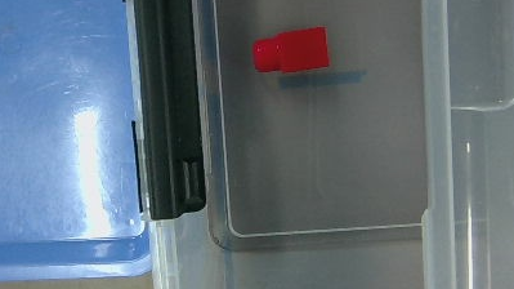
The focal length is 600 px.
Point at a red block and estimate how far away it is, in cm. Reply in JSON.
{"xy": [294, 50], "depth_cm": 46.4}
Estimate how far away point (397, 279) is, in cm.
51.1
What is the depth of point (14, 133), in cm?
51.1
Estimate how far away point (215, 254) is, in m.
0.513
